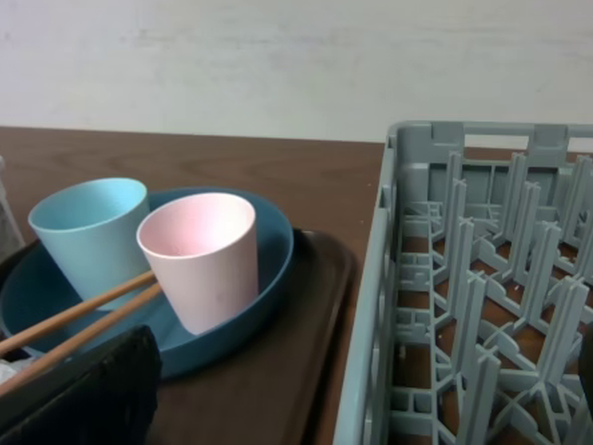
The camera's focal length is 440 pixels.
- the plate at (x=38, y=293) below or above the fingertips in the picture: Above
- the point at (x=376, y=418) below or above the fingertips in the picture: Below
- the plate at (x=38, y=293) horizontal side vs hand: Left
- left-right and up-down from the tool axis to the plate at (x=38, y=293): Left: 232 mm and down: 116 mm
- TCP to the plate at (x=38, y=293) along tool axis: 180 mm
